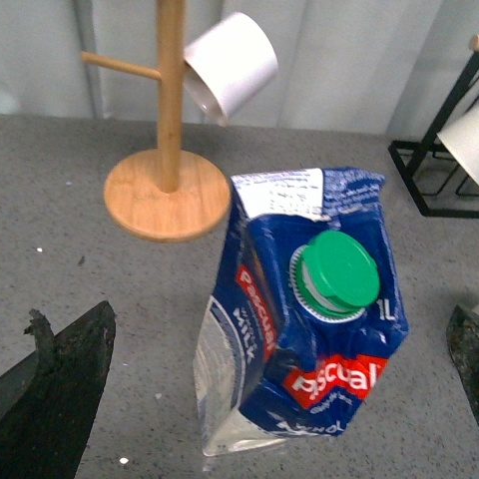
- After exchanging the two side halves of this picture, would the left half contain the wooden mug tree?
(A) no
(B) yes
- (A)
- Which half of the picture would contain the wooden mug tree, left or right, after a flip that keeps the top and bottom edges where they are?
(A) right
(B) left
- (A)
